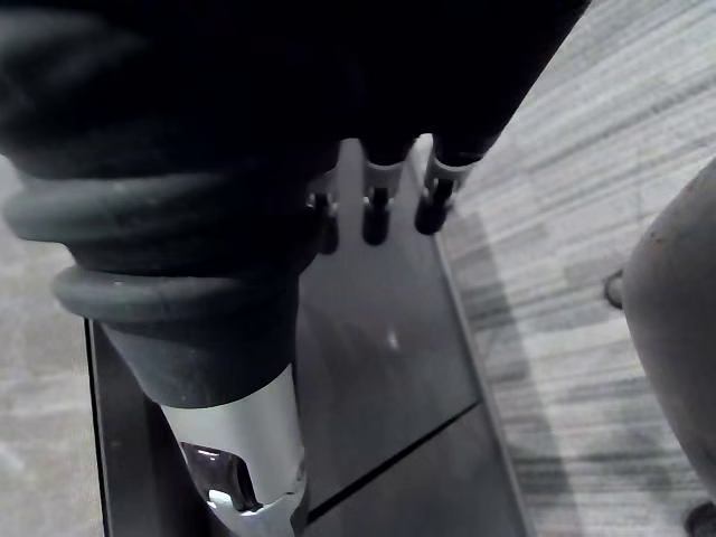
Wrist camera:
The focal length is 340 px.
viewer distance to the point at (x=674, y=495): 463 mm
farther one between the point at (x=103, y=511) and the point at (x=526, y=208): the point at (x=526, y=208)
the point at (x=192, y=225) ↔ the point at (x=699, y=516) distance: 707 mm
